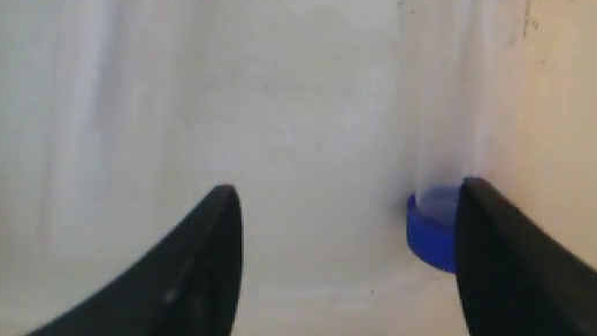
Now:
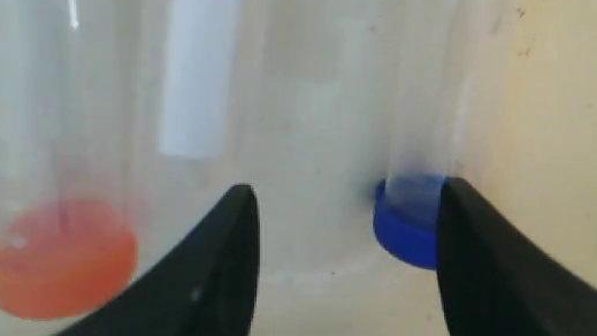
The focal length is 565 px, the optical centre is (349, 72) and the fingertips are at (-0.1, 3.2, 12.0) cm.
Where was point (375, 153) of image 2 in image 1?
[405, 168]
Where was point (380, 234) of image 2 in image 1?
[413, 245]
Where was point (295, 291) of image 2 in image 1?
[333, 307]
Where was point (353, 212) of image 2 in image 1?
[387, 226]
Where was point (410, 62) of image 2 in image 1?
[431, 78]
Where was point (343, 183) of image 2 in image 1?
[375, 198]
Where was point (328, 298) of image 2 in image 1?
[364, 315]
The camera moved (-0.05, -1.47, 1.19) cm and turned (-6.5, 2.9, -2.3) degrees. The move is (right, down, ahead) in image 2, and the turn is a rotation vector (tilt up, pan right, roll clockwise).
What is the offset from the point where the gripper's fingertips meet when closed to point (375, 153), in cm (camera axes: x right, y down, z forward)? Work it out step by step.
Same point in image 1: (405, 168)
Lens distortion: small
Corrected for the turn = (405, 168) rotated by (6.5, -2.9, 2.3) degrees = (373, 104)
Shift in y = 104 - 153 = -49 px
Pixels from centre = 104 - 72 = 32 px
Depth = (focal length * move down - pixels from centre * move ahead) / shift = (565 * (-1.47) - 32 * 1.19) / (-49) = (-830.55 - 38.08) / (-49) = -868.63 / (-49) = 17.7 cm
Right of the camera = (x - centre x) * depth / focal length = (375 - 349) * 17.7 / 565 = 0.8 cm
Down from the camera = (y - centre y) * depth / focal length = (153 - 72) * 17.7 / 565 = 2.5 cm
From the fingertips = (right, down, depth) - fingertips = (0.8, 2.5, 17.7) - (-0.1, 3.2, 12.0) = (0.9, -0.7, 5.7) cm
Would closing now pinch that exact spot? no
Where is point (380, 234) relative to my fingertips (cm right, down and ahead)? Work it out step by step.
Same point in image 1: (413, 245)
Lens distortion: small
Corrected for the turn = (413, 245) rotated by (6.5, -2.9, 2.3) degrees = (377, 178)
Shift in y = 178 - 234 = -56 px
Pixels from centre = 178 - 72 = 106 px
Depth = (focal length * move down - pixels from centre * move ahead) / shift = (565 * (-1.47) - 106 * 1.19) / (-56) = (-830.55 - 126.14) / (-56) = -956.69 / (-56) = 17.1 cm
Right of the camera = (x - centre x) * depth / focal length = (380 - 349) * 17.1 / 565 = 0.9 cm
Down from the camera = (y - centre y) * depth / focal length = (234 - 72) * 17.1 / 565 = 4.9 cm
From the fingertips = (right, down, depth) - fingertips = (0.9, 4.9, 17.1) - (-0.1, 3.2, 12.0) = (1.0, 1.7, 5.1) cm
Would closing now pinch that exact spot? no
